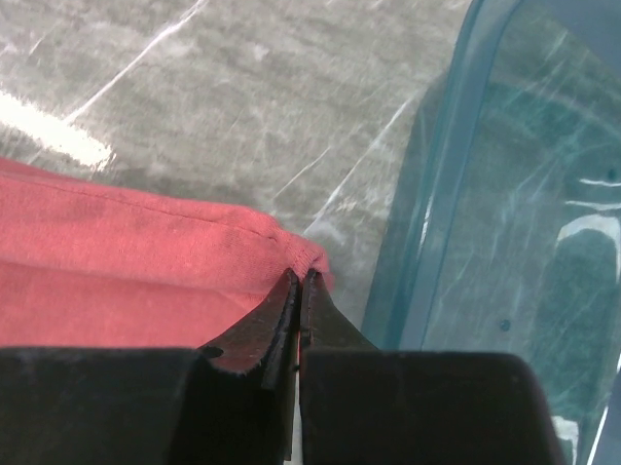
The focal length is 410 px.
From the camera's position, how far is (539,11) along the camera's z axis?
0.834 ft

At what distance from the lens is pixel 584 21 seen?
25.1cm

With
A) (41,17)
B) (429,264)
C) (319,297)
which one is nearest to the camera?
(319,297)

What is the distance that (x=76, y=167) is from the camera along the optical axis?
0.612 feet

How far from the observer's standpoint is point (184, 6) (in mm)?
196

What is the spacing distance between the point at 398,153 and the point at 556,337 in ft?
0.559

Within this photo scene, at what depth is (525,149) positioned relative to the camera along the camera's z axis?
0.256 meters

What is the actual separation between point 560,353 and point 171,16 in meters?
0.314

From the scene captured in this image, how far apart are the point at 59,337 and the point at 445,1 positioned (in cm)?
27.4

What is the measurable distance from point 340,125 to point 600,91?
194 millimetres

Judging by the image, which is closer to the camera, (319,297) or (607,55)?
(319,297)

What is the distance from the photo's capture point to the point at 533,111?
0.256 m

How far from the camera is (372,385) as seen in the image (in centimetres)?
3.2

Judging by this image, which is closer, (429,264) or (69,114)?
(429,264)

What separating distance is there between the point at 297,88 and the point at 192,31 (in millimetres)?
58

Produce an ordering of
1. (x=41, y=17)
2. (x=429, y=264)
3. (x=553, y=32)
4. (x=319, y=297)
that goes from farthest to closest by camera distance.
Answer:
(x=553, y=32) > (x=41, y=17) > (x=429, y=264) > (x=319, y=297)

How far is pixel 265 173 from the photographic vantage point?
211 mm

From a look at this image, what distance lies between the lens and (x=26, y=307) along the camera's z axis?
18.1 centimetres

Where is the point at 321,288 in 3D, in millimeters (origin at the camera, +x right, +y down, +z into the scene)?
(3, 17, 121)

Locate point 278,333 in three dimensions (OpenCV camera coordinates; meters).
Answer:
(-0.007, 0.022, 0.088)

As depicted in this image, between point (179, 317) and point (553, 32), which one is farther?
point (553, 32)

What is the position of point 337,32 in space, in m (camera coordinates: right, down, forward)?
(0.015, -0.109, 0.218)

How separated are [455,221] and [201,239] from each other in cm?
15.5
